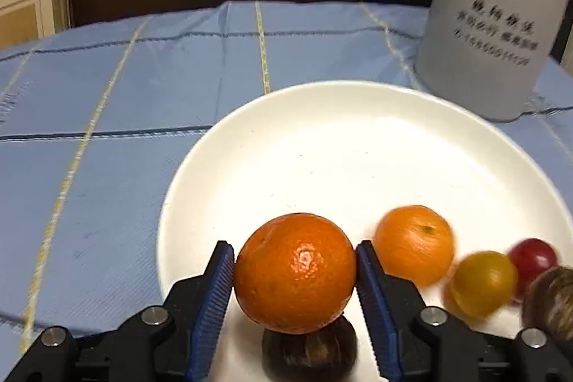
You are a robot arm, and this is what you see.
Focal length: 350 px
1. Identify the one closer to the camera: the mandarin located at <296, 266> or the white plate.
mandarin
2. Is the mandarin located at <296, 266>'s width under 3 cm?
No.
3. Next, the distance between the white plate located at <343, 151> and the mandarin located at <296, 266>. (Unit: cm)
15.7
